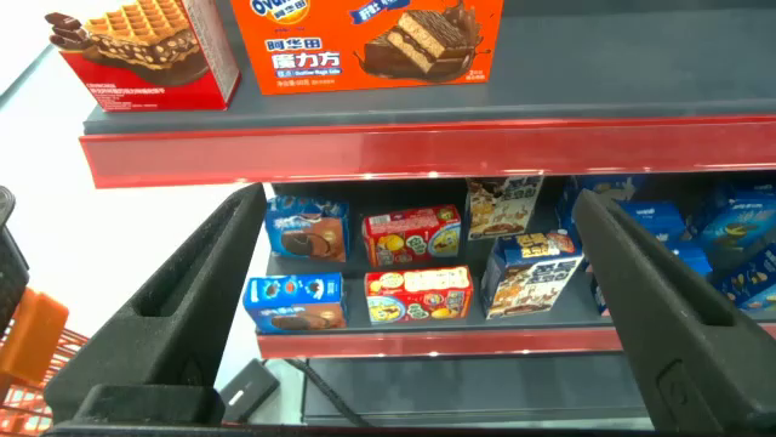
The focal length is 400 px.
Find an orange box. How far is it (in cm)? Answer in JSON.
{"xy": [343, 44], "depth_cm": 22.1}
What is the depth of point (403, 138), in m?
0.233
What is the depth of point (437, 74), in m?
0.242
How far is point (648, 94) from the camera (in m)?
0.245
